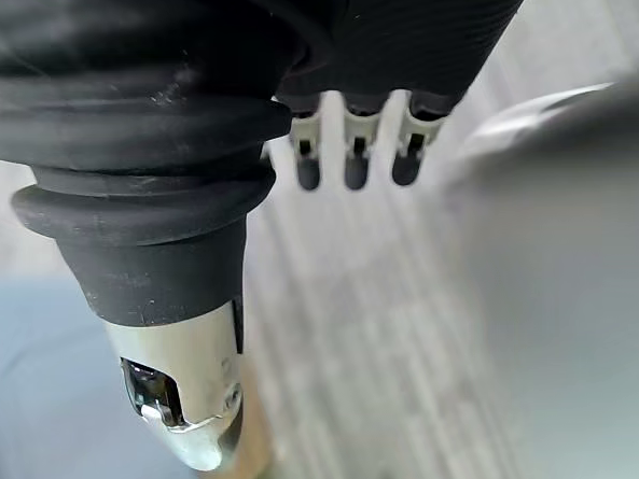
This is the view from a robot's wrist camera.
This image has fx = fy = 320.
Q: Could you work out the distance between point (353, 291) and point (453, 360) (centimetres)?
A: 22.0 cm
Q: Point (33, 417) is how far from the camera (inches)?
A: 17.7 in
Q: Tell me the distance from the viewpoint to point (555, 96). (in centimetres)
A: 53.9 cm
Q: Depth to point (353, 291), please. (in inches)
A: 25.9 in
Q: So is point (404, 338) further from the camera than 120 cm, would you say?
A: No
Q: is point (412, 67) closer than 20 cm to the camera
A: Yes
